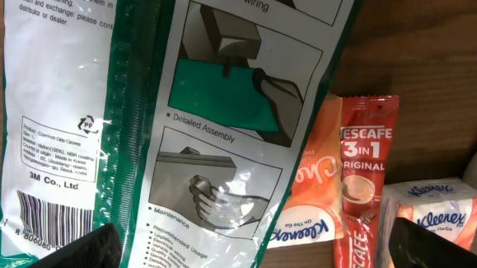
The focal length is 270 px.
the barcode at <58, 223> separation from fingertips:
10 centimetres
